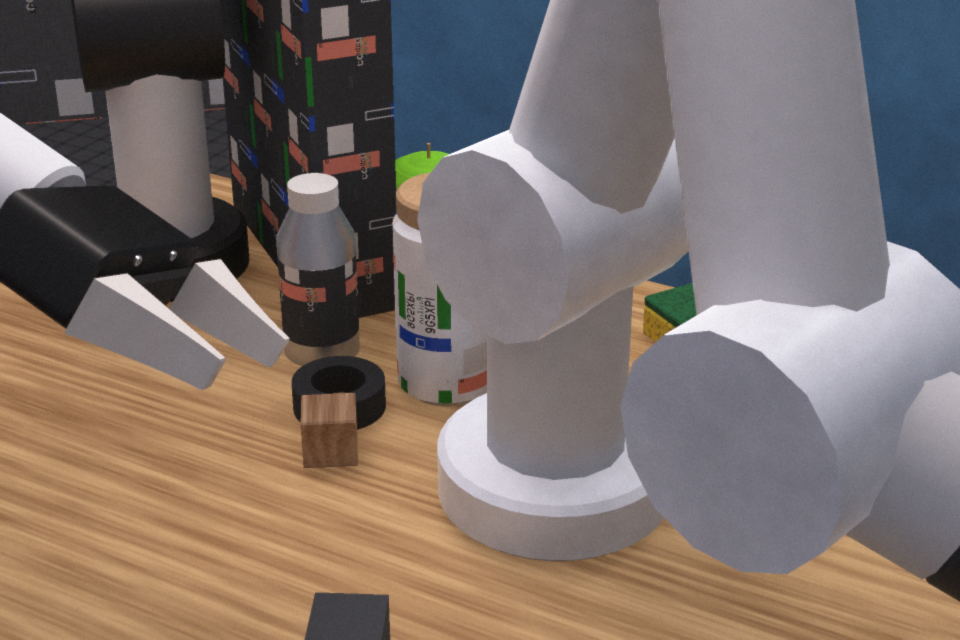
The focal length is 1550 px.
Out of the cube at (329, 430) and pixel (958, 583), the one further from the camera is the cube at (329, 430).
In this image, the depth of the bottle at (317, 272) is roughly 92 cm.
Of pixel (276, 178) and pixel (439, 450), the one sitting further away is pixel (276, 178).
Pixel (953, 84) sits 122 cm from the camera.
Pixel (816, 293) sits 55 cm from the camera.
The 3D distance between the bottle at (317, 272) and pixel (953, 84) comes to 58 cm.
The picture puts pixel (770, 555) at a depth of 56 cm.
